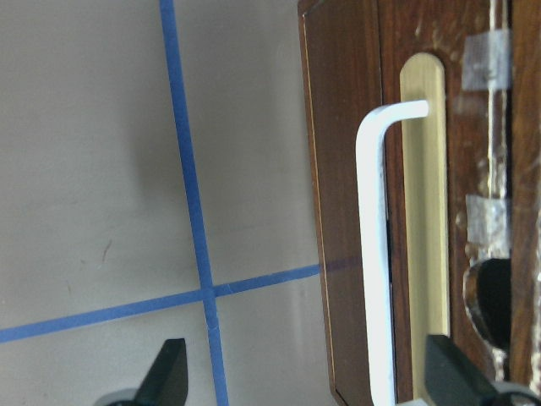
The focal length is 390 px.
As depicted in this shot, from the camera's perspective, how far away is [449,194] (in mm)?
173

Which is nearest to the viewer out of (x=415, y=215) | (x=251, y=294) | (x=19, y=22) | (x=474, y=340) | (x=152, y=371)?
(x=152, y=371)

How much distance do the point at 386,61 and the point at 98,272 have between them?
24.8cm

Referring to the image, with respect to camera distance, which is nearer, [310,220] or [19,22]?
[19,22]

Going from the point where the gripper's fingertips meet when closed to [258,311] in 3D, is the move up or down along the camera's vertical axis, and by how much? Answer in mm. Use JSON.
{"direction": "down", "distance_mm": 36}

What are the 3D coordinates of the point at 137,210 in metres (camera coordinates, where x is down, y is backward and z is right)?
(0.004, -0.299, -0.103)

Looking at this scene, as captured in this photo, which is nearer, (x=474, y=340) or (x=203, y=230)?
(x=474, y=340)

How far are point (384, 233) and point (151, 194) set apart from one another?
188 millimetres

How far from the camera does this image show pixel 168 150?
0.299 metres

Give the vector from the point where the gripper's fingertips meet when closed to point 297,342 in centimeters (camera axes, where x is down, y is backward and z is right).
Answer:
(6.8, -19.6, 1.0)

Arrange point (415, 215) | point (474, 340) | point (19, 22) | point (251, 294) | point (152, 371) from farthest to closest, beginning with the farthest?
point (251, 294) → point (19, 22) → point (415, 215) → point (474, 340) → point (152, 371)

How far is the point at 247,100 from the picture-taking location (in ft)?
1.017

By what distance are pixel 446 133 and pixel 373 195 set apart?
0.134ft

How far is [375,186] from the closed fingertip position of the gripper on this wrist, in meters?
0.076

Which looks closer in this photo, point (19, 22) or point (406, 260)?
point (406, 260)

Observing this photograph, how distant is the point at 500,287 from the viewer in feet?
0.522

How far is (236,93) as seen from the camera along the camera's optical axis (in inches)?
12.08

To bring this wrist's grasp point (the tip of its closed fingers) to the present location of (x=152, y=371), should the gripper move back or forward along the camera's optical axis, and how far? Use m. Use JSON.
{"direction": "back", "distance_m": 0.039}

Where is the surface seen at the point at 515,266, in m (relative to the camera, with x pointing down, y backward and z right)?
(0.023, -0.146, 0.091)

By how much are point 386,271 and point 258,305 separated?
176 millimetres

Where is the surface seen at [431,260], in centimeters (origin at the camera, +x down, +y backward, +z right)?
(2.7, -18.8, 7.6)

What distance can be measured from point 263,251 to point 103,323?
0.450ft

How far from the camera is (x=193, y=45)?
0.292 meters

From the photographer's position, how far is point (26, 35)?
10.27 inches

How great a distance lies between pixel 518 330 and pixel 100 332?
0.280 m

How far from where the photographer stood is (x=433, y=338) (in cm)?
13.9

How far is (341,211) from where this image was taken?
0.956 ft
